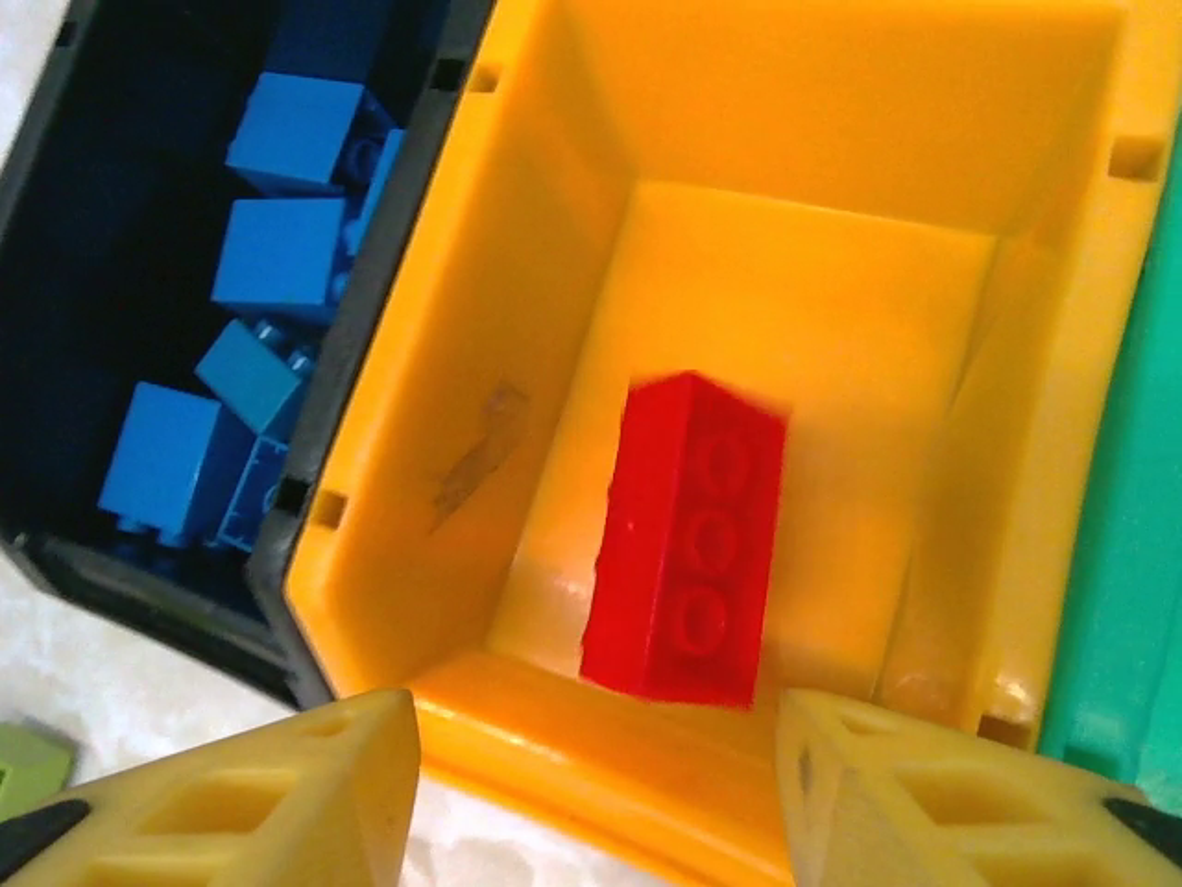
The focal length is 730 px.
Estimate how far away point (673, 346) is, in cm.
20.1
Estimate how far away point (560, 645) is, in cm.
19.3
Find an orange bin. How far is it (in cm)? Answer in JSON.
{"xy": [462, 372], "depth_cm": 15.2}
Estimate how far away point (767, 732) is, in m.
0.175
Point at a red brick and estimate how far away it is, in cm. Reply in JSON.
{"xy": [687, 538], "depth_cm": 13.9}
